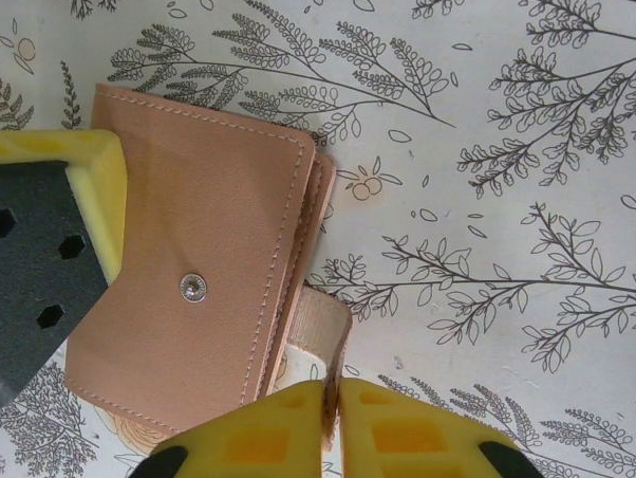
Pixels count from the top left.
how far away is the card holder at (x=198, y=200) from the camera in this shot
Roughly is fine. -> 12 centimeters
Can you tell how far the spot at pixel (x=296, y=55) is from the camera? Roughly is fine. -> 12 centimeters
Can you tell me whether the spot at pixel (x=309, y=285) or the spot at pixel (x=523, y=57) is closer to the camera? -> the spot at pixel (x=523, y=57)
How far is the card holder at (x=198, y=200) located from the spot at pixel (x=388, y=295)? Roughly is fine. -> 6 centimeters
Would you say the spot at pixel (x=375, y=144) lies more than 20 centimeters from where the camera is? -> no
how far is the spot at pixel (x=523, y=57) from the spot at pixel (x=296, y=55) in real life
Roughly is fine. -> 6 centimeters
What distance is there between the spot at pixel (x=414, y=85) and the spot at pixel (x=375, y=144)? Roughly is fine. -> 2 centimeters
